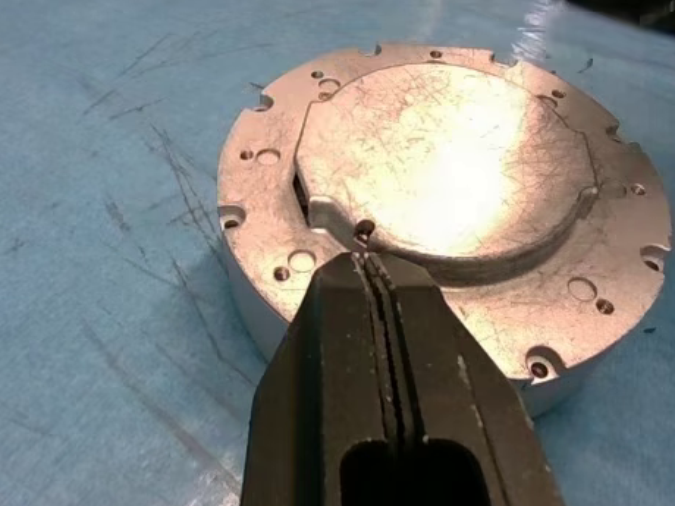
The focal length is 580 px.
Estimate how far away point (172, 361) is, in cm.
12.6
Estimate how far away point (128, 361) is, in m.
0.124
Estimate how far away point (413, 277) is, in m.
0.093
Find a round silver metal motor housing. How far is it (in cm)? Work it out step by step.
Pixel: (476, 167)
Opposite edges: (219, 169), (664, 265)
Apparent size = sqrt((664 - 219)^2 + (265 - 169)^2) = 455 px
True size ≈ 9.2 cm
Depth = focal length * true size / apparent size = 580 * 9.2 / 455 = 11.7 cm
